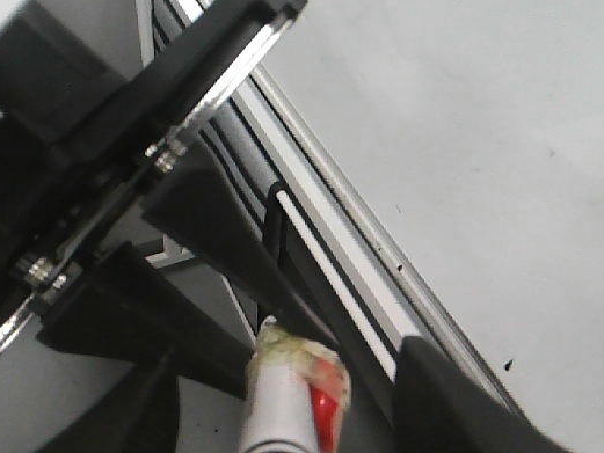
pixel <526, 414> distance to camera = 292mm
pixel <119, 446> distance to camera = 75mm
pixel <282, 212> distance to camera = 552mm
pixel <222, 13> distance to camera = 145mm
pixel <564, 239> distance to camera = 238mm
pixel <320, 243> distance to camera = 488mm
